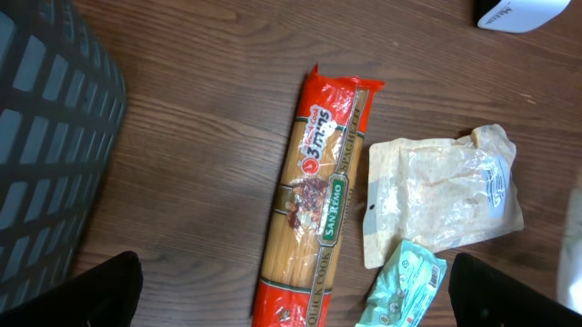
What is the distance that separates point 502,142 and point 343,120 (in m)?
0.219

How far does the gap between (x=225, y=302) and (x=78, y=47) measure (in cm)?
28.4

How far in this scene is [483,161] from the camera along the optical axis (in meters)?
0.356

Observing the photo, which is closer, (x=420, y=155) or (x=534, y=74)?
(x=420, y=155)

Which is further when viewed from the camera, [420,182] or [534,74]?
[534,74]

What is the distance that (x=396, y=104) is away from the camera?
37.5 centimetres

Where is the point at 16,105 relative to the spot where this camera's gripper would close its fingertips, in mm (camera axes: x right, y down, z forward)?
(-129, -61, 43)

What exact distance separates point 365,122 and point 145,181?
9.95 inches

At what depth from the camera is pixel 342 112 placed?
0.319 meters

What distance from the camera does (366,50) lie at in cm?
36.9

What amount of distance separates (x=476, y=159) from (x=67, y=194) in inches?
16.45

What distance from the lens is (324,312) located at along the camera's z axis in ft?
1.075

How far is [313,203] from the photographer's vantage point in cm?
32.0

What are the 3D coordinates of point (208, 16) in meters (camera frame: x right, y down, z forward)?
(-0.095, -0.169, 0.335)

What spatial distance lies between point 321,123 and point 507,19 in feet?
0.951

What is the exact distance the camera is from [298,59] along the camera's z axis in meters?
0.354

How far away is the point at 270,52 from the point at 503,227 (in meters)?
0.368

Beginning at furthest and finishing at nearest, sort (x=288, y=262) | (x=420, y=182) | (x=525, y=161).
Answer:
(x=525, y=161) → (x=420, y=182) → (x=288, y=262)

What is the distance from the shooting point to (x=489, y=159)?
1.167ft

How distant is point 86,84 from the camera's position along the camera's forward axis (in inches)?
7.96

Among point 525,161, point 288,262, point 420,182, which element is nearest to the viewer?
point 288,262

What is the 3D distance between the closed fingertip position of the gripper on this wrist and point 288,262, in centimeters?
23.4

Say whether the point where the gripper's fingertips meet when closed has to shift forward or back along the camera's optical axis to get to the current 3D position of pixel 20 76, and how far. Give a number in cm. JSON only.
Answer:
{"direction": "forward", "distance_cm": 4.0}

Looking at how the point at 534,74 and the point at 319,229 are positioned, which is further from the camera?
the point at 534,74

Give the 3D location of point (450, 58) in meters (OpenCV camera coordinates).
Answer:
(0.211, -0.141, 0.390)

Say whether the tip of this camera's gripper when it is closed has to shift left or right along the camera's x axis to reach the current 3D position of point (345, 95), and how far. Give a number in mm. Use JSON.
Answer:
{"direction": "right", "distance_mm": 58}

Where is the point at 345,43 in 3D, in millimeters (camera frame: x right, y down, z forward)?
(66, -150, 364)
